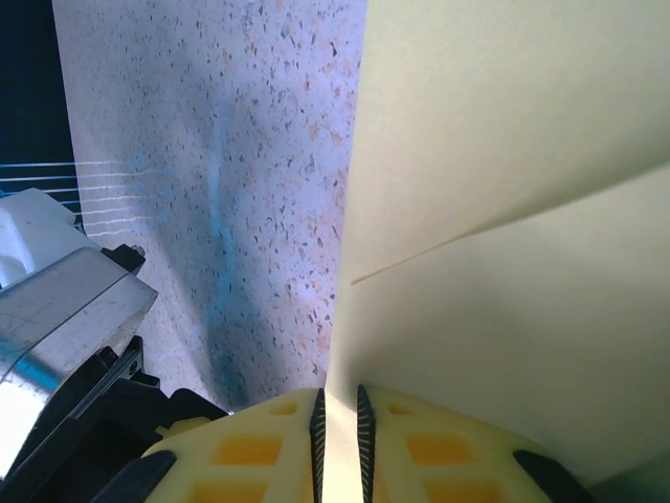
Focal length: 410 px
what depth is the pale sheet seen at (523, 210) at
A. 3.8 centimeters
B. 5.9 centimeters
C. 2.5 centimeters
B
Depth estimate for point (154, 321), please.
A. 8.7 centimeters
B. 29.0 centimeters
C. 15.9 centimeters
B
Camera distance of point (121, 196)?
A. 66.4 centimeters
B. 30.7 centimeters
B
